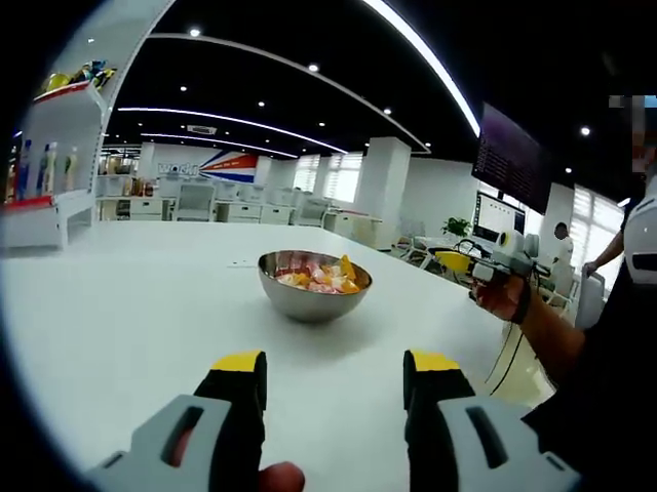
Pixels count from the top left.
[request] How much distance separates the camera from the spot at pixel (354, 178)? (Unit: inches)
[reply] 218.4in.
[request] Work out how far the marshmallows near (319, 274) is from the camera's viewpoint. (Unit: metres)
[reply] 0.427m.
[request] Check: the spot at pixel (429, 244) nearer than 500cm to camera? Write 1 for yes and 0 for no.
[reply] 1
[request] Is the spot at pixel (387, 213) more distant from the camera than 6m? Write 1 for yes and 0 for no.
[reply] 0
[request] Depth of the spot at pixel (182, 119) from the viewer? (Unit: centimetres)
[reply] 402.4cm.
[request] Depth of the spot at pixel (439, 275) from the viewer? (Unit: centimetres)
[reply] 231.5cm.
